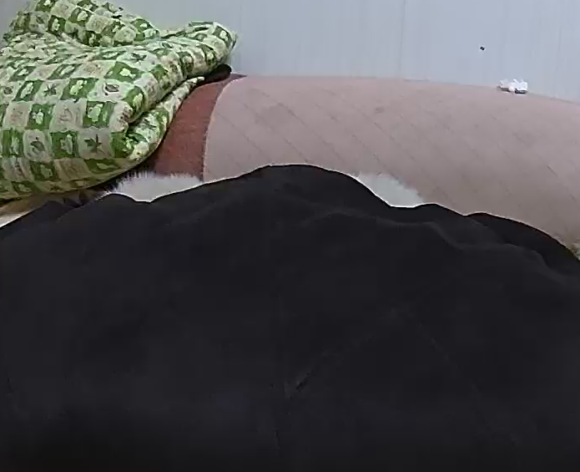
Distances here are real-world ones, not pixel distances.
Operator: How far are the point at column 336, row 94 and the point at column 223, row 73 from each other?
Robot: About 25.2 cm apart.
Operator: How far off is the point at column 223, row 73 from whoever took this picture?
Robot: Close to 86.4 cm.
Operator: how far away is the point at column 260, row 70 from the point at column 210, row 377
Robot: Around 81.5 cm, point to point.
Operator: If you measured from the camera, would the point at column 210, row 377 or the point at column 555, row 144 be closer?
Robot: Should be the point at column 210, row 377.
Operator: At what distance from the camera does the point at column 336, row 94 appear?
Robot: The depth is 71.1 cm.
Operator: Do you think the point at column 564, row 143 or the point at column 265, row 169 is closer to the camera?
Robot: That's the point at column 265, row 169.
